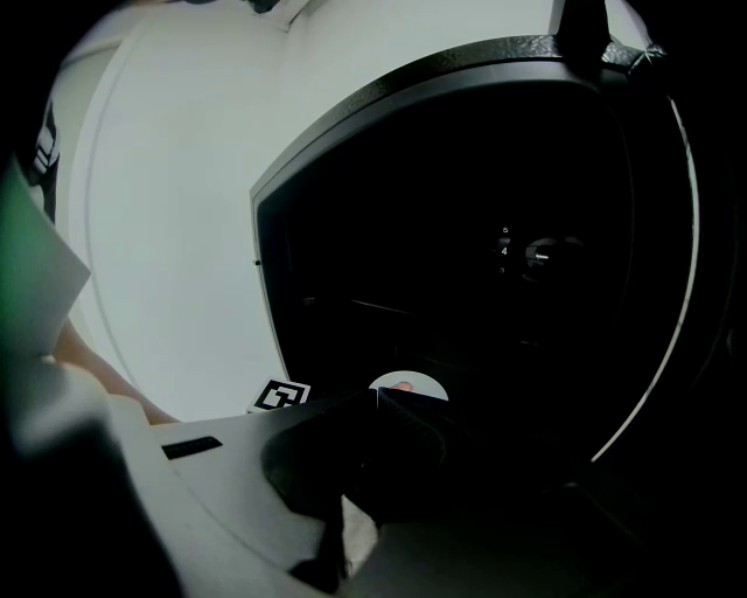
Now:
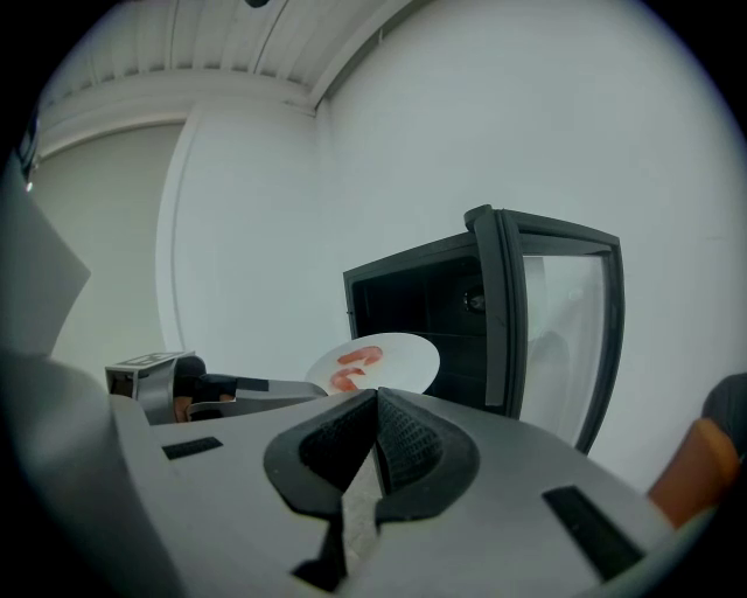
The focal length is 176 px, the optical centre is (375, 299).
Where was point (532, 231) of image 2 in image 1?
moved
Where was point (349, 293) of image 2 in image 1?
[254, 225]
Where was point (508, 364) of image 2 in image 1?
moved
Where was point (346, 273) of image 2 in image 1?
[252, 190]
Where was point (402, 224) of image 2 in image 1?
hidden
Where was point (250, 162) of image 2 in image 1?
out of view
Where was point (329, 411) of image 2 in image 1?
on the gripper
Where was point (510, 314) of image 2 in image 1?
moved
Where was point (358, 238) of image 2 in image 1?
hidden
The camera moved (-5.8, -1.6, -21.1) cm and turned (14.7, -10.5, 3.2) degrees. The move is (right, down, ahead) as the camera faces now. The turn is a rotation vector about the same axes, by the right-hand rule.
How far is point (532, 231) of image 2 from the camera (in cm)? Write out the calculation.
In image 1: it moved, so can't triangulate
Depth by eye ≈ 14.9 cm
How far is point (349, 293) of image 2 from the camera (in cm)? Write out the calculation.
In image 1: (254, 225)
Lens distortion: too large to triangulate
Depth by eye ≈ 45.8 cm
